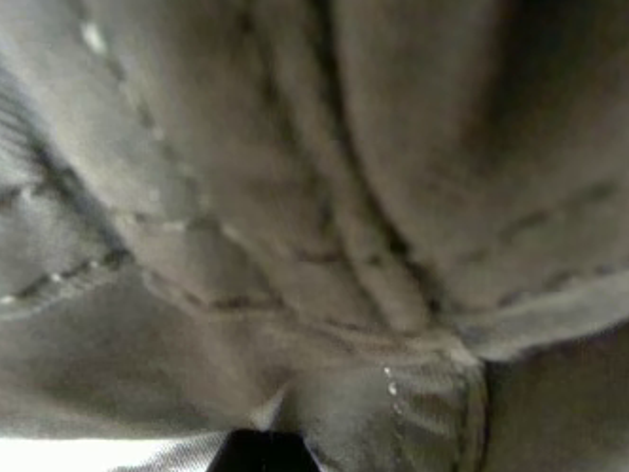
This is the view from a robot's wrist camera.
Measured from the camera, pixel column 381, row 181 is 6.6 centimeters away.
Measured from the camera, pixel column 385, row 232 is 7.0 centimeters away.
Measured from the camera, pixel column 216, row 283 is 7.4 centimeters away.
Measured from the camera, pixel column 150, row 442 is 9.9 centimeters away.
Measured from the camera, pixel column 158, row 163 is 6.5 centimeters away.
Measured from the camera, pixel column 415, row 12 is 5.4 centimeters away.
The estimated depth of pixel column 487, row 165 from the camera is 6.4 centimeters.
Pixel column 385, row 232 and pixel column 158, row 163 are 2.6 centimeters apart.
